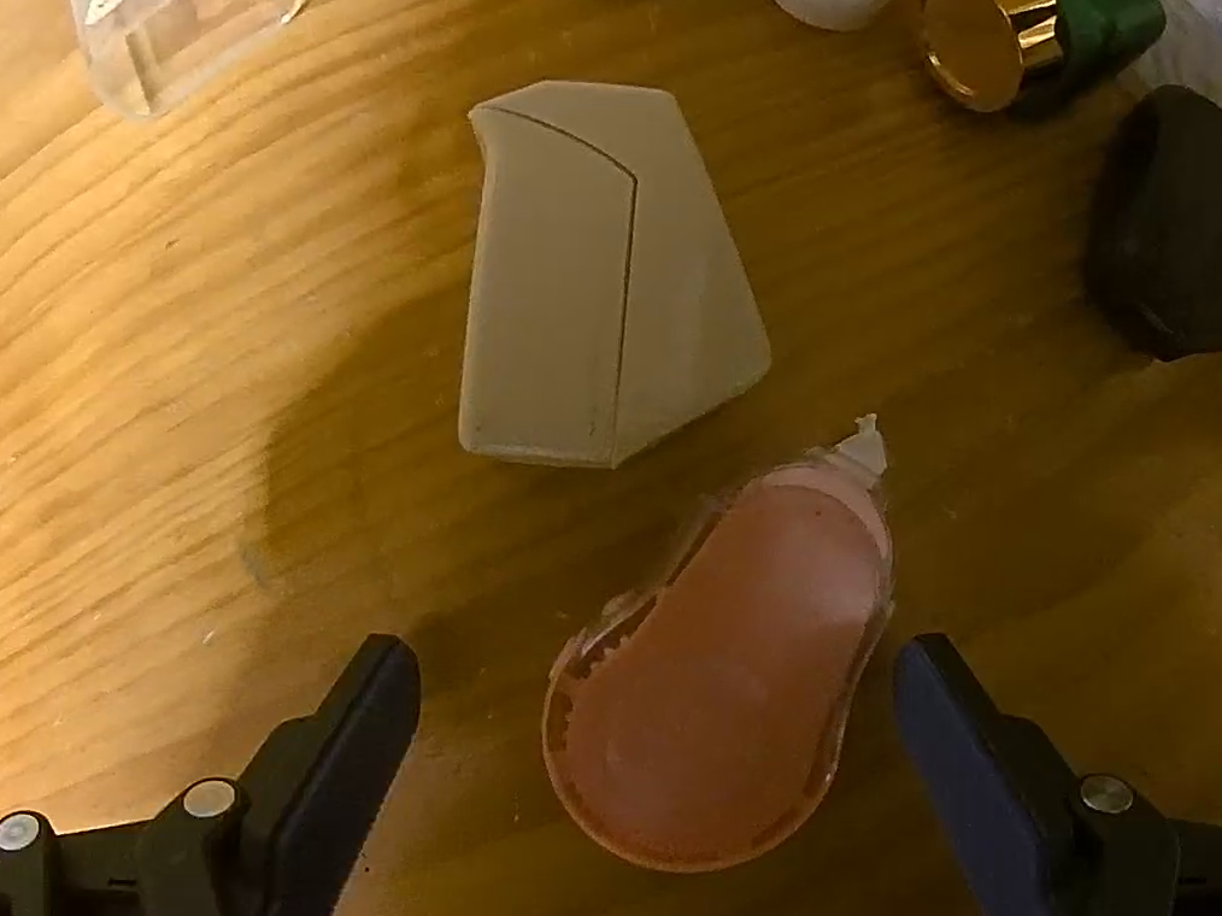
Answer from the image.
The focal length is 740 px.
Where in the image do you see a matte grey case, and how far from the camera (in m)? -> [598, 271], 0.104m
Find the table. Give the pixel, then the depth in m. -> [43, 365], 0.123m
Point to the pink correction-tape dispenser. -> [718, 669]
